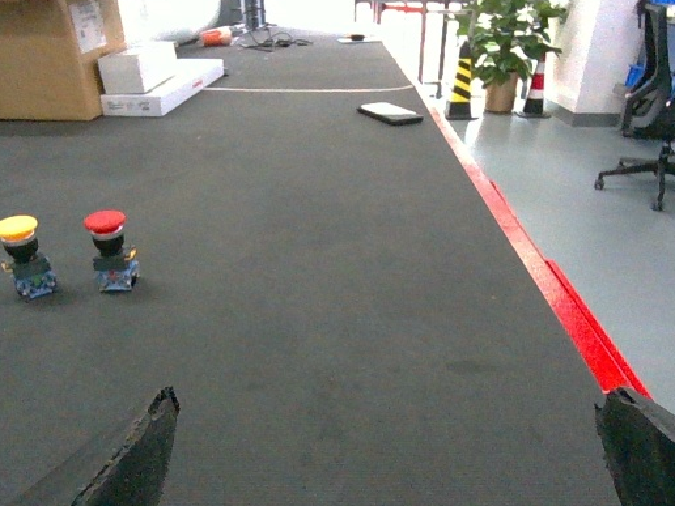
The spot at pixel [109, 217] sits 20.0 inches from the camera.
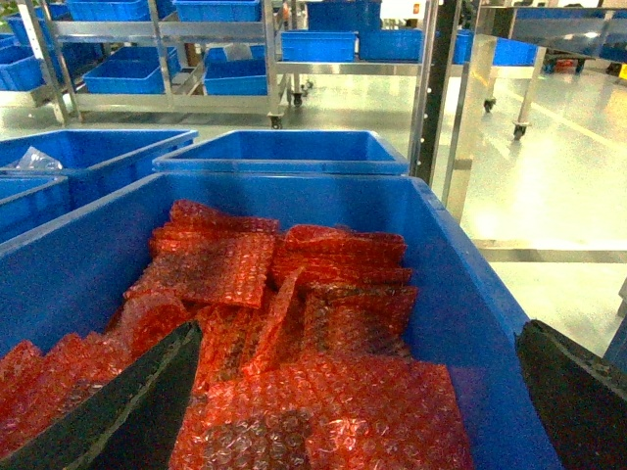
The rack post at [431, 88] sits 28.3 inches from the camera.
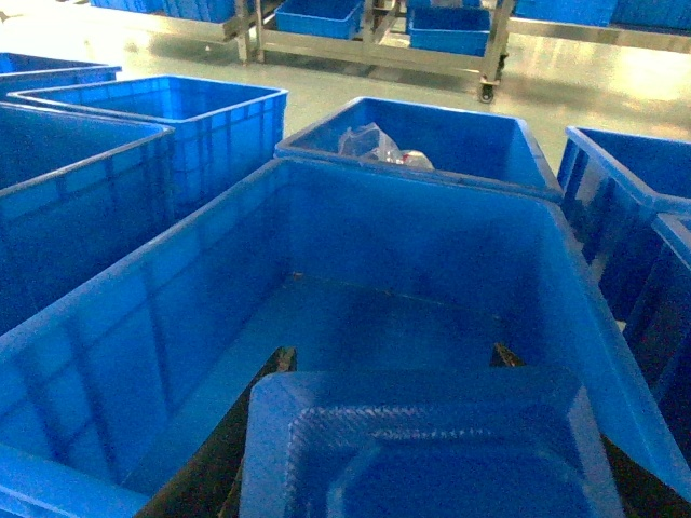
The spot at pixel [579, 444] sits 2.4 inches from the camera.
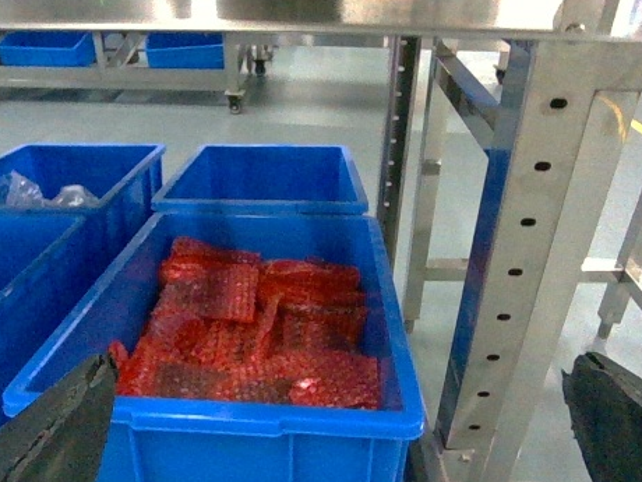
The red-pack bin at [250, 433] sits 17.3 inches from the camera.
